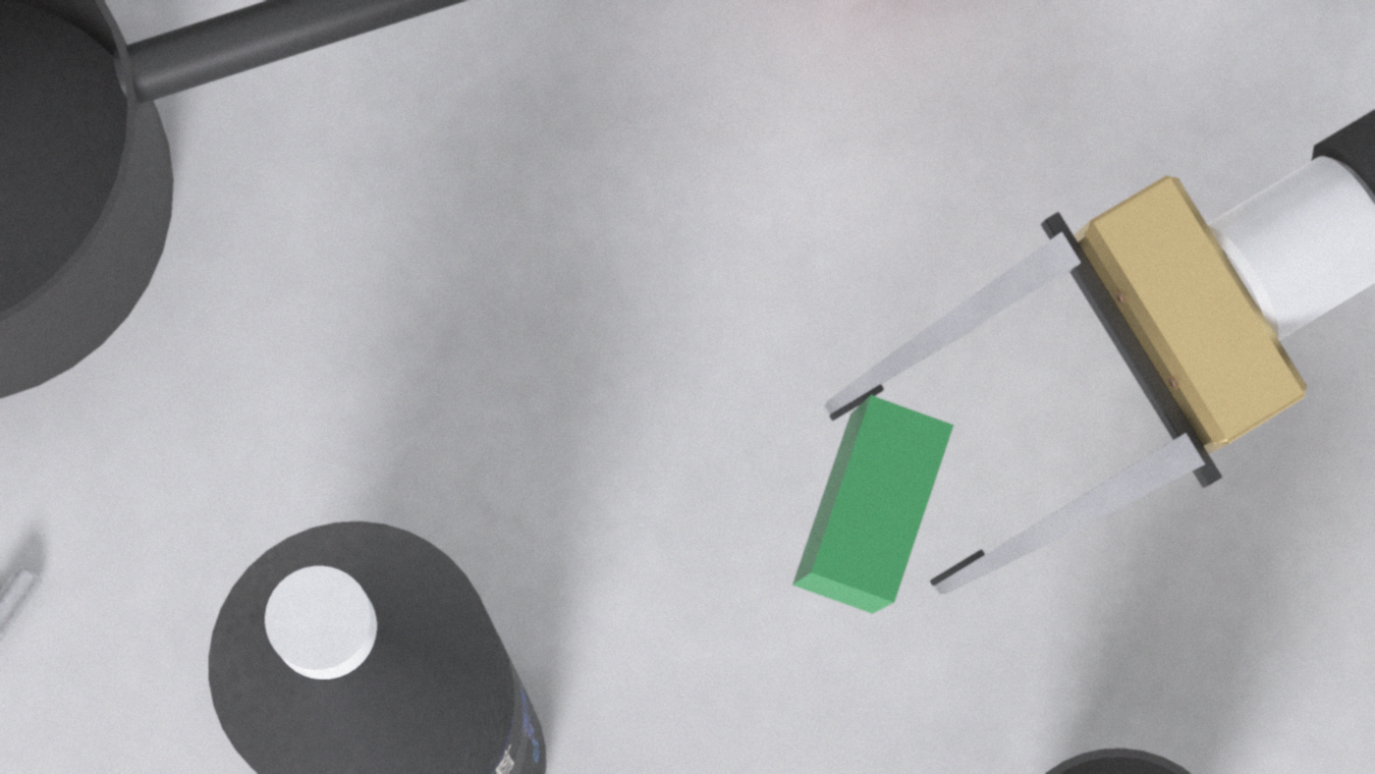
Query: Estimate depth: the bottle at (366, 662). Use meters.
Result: 1.04
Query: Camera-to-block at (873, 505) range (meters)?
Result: 1.19
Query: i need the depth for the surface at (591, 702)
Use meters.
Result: 1.33
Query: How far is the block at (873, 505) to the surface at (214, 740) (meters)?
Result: 0.29
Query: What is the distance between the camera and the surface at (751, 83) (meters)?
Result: 1.38
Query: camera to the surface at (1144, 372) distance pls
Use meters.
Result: 1.23
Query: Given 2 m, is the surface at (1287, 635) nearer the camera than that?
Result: Yes.
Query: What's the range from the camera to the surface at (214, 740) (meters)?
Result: 1.33
